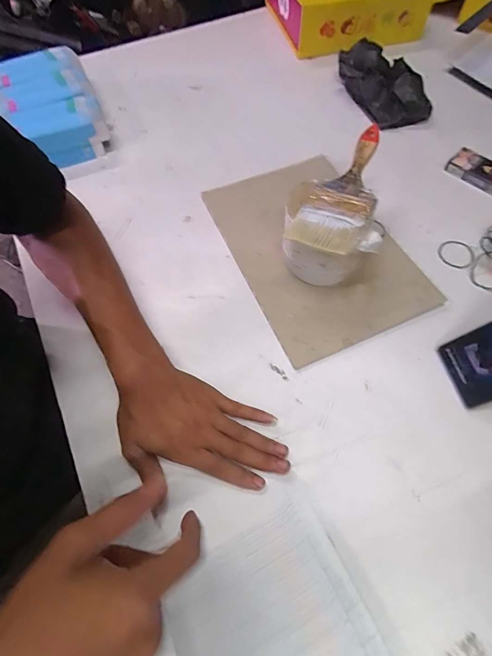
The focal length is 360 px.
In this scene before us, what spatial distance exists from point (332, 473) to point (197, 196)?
426 mm

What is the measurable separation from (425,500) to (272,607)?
0.559 feet

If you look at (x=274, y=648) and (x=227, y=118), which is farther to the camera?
(x=227, y=118)

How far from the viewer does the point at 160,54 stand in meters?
0.772

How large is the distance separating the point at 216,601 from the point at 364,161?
474 millimetres

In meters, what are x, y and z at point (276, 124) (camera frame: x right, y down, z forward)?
(0.057, -0.375, 0.657)

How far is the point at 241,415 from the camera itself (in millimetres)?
380

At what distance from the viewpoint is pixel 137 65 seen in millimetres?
720

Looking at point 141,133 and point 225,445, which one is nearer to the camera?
point 225,445

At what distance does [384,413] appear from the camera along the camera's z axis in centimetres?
38.1

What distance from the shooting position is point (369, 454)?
14.30 inches

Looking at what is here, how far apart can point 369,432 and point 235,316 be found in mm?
202

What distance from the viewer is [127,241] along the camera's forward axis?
0.509 meters

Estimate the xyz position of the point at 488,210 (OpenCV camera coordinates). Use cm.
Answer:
(34.6, -16.7, 50.1)

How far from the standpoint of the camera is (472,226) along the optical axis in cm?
48.5

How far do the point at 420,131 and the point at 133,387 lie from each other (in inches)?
24.10

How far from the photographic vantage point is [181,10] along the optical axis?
1588 mm

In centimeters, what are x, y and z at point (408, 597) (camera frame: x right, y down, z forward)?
(14.1, 23.5, 30.9)

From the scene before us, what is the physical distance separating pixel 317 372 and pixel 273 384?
0.168ft

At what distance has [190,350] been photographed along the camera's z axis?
428 mm

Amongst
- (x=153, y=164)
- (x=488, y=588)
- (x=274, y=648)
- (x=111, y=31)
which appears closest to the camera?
(x=274, y=648)

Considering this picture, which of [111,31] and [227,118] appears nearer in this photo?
[227,118]

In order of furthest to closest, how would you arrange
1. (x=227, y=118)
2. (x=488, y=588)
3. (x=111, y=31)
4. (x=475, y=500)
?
(x=111, y=31) → (x=227, y=118) → (x=475, y=500) → (x=488, y=588)
